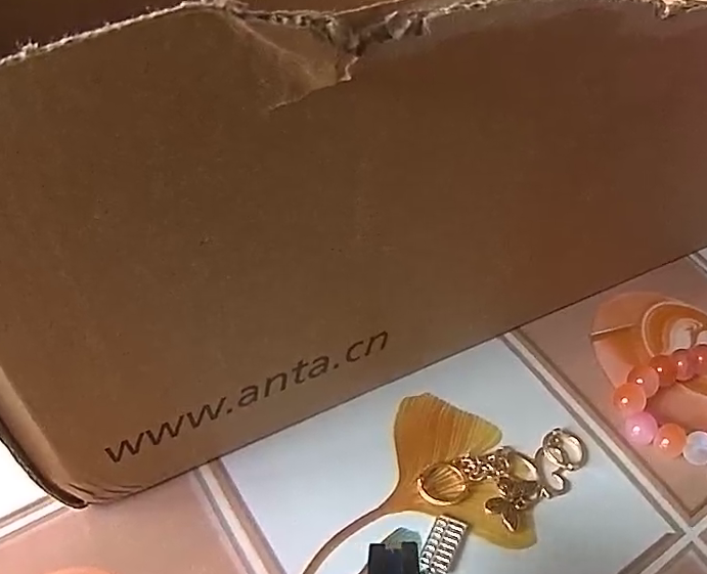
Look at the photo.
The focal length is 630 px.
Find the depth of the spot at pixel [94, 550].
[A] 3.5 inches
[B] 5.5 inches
B
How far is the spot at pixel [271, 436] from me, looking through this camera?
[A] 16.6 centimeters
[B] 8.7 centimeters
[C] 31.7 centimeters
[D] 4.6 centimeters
A
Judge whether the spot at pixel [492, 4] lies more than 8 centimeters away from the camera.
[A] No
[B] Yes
B
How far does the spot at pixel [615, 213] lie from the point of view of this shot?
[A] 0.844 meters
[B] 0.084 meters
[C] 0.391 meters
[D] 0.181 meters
D
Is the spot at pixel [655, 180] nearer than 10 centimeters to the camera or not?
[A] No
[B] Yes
A
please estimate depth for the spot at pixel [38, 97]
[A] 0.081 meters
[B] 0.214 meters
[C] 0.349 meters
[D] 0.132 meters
A
